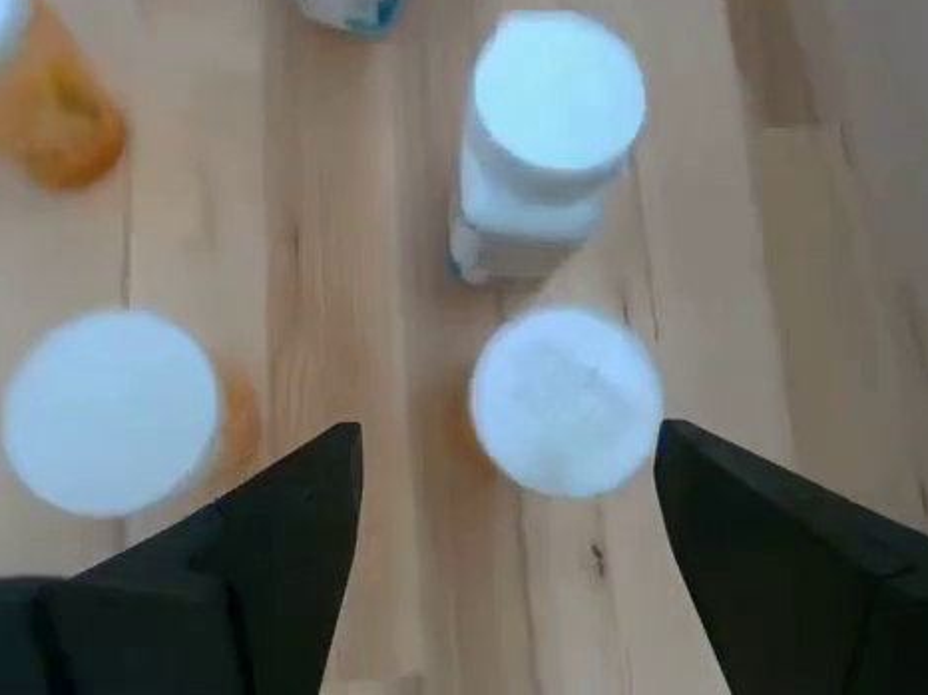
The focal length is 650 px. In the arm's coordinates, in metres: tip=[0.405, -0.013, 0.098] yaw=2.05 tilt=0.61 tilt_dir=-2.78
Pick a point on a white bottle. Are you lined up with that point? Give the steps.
White bottle: at (556, 108)
Going straight down, the gripper lands at: (461, 478)
Error right in the image ≈ 0.013 m
Error up in the image ≈ 0.077 m
Image right, in the arm's axes = (cos(yaw), sin(yaw)) = (cos(2.05), sin(2.05)) = (-0.461, 0.887)
Image up, in the arm's axes = (-sin(yaw), cos(yaw)) = (-0.887, -0.461)
Move = error right * image right + error up * image up = 0.013 * (-0.461, 0.887) + 0.077 * (-0.887, -0.461) = (-0.074, -0.024) m
New position = tip + move = (0.405, -0.013) + (-0.074, -0.024) = (0.331, -0.037) m
Distance to move = sqrt((-0.074)^2 + (-0.024)^2) = 0.078 m
Lined up (within 0.02 m)? 0.078 >= 0.02, so no
